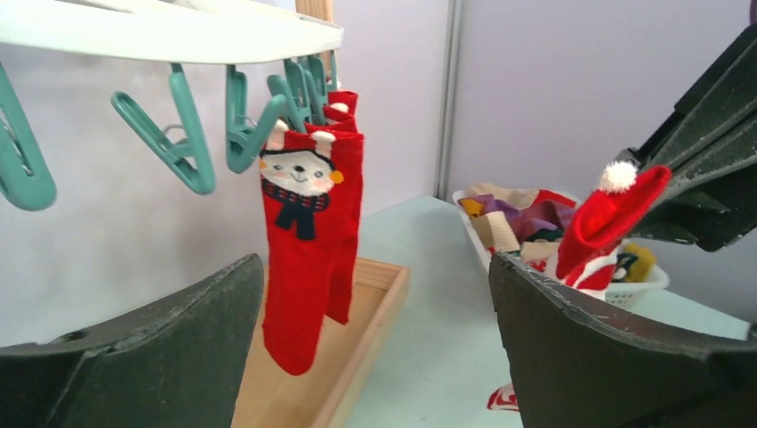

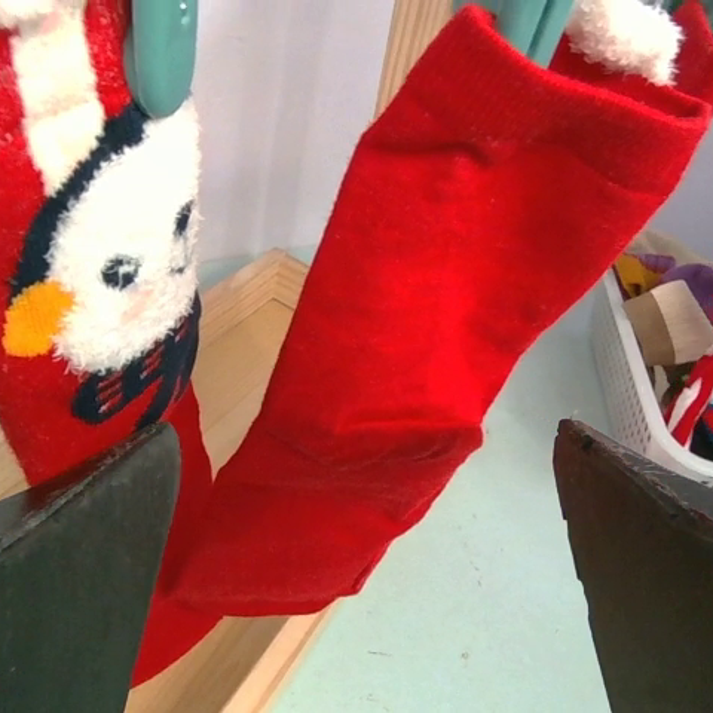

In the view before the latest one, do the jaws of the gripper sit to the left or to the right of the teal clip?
right
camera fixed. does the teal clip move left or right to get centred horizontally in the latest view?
right
